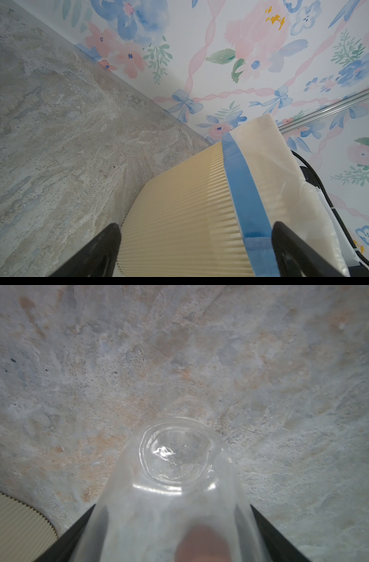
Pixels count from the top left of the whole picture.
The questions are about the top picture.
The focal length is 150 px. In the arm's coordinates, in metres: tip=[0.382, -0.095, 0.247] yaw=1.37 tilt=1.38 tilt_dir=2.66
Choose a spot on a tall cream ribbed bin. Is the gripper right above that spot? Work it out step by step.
Tall cream ribbed bin: pixel (181, 204)
Where the gripper would land: (46, 265)
Gap right in the picture ~ 0.080 m
Gap up in the picture ~ 0.063 m
Picture right, in the arm's axes = (cos(yaw), sin(yaw)) = (cos(1.37), sin(1.37)) = (0.199, 0.980)
Picture up, in the arm's axes = (-sin(yaw), cos(yaw)) = (-0.980, 0.199)
Move = gap right * picture right + gap up * picture up = 0.080 * (0.199, 0.980) + 0.063 * (-0.980, 0.199) = (-0.046, 0.091) m
Target = tip + move = (0.382, -0.095) + (-0.046, 0.091) = (0.336, -0.004) m
Length of the move = sqrt((-0.046)**2 + 0.091**2) = 0.102 m
Lined up (within 0.02 m)? 0.102 >= 0.02, so no
